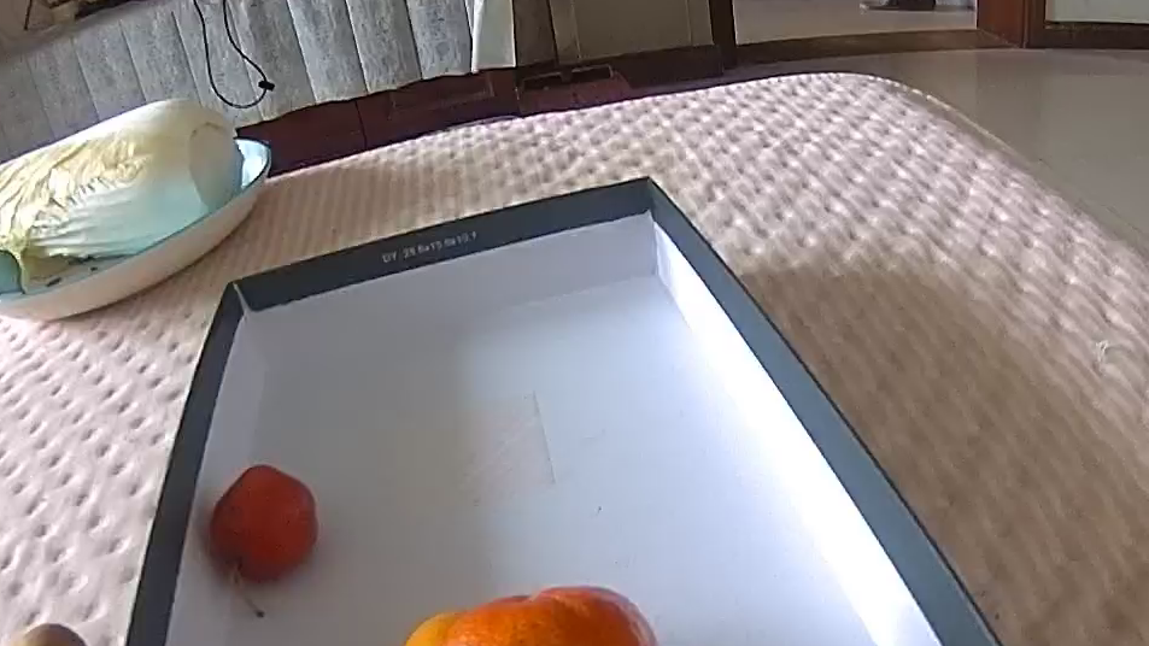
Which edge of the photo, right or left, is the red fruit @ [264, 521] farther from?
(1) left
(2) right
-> 2
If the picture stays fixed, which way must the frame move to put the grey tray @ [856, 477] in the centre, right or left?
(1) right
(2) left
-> 1
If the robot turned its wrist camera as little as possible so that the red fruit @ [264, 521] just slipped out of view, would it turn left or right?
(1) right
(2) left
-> 1
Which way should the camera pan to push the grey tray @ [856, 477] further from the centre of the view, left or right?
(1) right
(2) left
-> 2
